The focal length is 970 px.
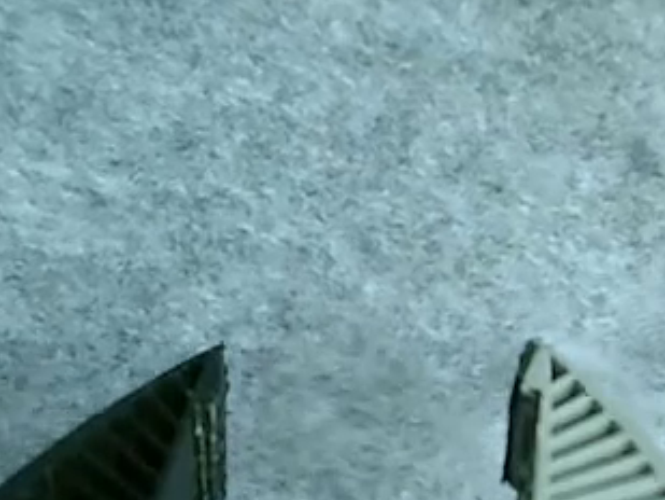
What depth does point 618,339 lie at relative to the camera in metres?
0.144

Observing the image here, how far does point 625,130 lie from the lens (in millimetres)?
131

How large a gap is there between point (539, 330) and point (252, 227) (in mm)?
44

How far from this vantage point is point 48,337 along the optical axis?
14.1 centimetres

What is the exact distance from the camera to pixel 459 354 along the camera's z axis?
145 millimetres

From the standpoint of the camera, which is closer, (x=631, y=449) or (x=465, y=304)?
(x=631, y=449)

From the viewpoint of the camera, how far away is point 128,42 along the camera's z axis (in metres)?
0.124

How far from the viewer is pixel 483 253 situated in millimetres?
138

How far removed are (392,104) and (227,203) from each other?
0.087 feet

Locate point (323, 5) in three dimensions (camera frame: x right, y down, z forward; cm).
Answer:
(-0.1, -3.1, 12.3)

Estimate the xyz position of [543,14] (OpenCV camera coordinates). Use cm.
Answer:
(2.6, -3.0, 12.4)

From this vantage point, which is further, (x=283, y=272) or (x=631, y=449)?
(x=283, y=272)

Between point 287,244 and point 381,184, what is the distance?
0.052ft

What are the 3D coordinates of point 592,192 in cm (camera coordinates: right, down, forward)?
(3.5, -0.8, 13.5)

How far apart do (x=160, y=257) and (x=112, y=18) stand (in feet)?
0.111

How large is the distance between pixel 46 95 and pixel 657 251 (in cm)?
8.6

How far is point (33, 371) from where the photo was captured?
0.472ft

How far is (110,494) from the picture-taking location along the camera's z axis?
10.4cm

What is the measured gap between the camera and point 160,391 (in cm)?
12.4
